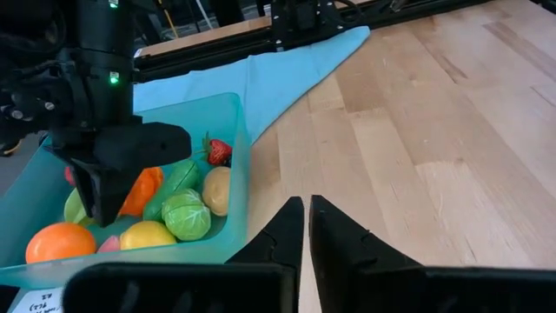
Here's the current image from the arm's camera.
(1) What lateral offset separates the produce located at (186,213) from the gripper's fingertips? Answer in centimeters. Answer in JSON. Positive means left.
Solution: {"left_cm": 9.8}
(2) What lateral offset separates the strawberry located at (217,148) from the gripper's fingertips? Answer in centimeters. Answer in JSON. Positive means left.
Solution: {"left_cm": 8.4}
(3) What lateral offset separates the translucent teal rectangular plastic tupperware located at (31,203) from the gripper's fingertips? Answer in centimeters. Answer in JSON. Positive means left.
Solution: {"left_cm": 28.9}
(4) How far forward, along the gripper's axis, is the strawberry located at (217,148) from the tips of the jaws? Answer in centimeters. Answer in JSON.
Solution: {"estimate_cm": 21.5}
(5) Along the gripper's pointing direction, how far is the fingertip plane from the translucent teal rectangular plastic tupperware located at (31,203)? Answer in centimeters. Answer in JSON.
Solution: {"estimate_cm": 17.8}
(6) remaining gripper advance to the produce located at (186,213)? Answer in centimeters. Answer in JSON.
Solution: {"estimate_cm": 13.1}
